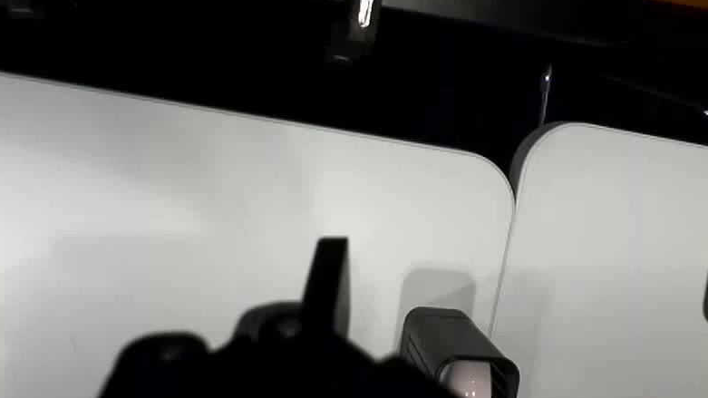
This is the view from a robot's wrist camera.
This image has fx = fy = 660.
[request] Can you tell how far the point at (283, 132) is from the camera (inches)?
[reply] Around 20.5 inches.
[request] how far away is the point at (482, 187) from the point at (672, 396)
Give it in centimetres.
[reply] Around 30.0 centimetres.
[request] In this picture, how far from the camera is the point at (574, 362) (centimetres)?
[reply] Around 61.0 centimetres.
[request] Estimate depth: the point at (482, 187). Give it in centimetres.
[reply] Around 55.7 centimetres.
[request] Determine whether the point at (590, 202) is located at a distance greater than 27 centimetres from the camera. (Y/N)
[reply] Y.
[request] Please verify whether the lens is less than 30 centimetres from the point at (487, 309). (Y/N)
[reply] N.
